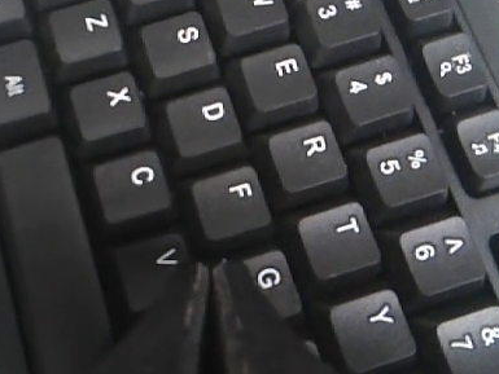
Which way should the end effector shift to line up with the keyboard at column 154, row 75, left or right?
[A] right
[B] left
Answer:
B
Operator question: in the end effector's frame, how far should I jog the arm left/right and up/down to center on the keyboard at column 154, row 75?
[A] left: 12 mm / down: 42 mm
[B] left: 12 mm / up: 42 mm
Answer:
B
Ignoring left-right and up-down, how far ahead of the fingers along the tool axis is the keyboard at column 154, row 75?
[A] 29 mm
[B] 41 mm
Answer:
B
